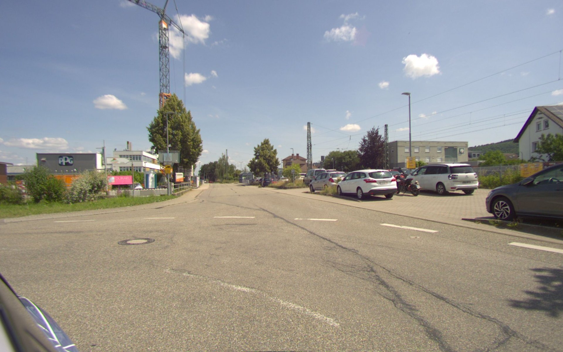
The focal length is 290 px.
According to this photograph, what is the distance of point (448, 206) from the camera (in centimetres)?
1139

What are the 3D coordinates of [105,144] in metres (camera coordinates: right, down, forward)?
(-12.94, -2.21, 21.99)

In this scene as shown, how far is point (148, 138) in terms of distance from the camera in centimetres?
3599

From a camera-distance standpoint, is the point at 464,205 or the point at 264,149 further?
the point at 264,149

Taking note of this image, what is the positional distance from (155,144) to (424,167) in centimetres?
2796

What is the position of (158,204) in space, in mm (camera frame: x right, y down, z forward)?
(-7321, 1763, 18104)

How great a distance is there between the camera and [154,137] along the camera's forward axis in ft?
111

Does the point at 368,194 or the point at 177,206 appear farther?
the point at 177,206

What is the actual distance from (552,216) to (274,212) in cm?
848

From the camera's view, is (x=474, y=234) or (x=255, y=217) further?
(x=255, y=217)

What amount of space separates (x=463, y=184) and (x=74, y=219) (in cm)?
1798

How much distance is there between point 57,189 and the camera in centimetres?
1860

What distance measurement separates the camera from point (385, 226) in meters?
8.01

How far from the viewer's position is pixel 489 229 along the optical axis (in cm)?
683

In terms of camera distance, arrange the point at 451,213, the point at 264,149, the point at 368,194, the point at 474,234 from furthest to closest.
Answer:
the point at 264,149 → the point at 368,194 → the point at 451,213 → the point at 474,234

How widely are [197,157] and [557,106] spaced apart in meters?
48.8

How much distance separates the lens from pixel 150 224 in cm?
968

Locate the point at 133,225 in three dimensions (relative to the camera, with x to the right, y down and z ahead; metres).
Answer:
(-4.57, 1.58, 9.34)

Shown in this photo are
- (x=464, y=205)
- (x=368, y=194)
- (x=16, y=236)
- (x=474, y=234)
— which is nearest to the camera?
(x=474, y=234)

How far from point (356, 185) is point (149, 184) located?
85.2ft

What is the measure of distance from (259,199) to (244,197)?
293cm

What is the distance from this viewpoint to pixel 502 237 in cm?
605

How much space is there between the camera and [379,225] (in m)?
8.14
